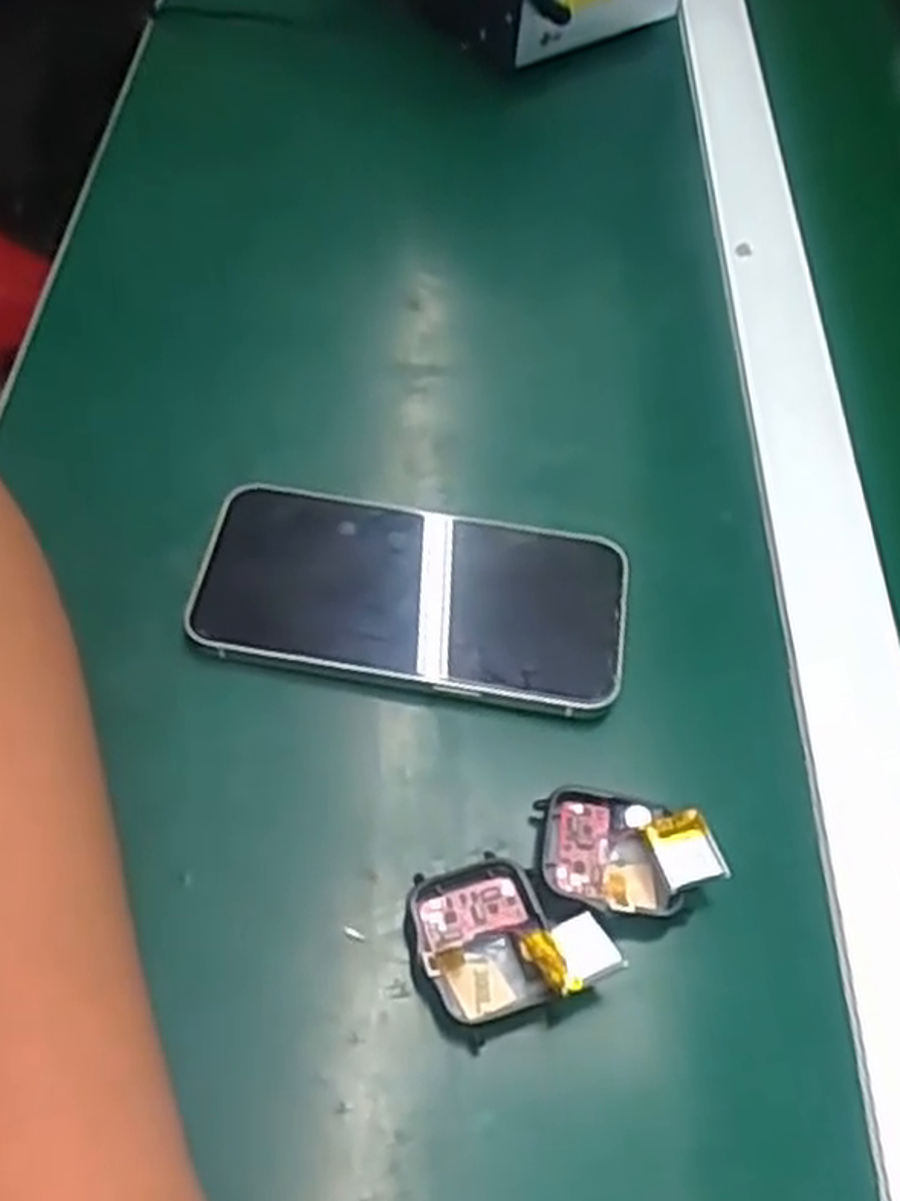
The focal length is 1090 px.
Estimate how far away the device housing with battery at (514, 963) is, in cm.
30.5
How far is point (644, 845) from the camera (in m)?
0.314
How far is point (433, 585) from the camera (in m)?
0.371
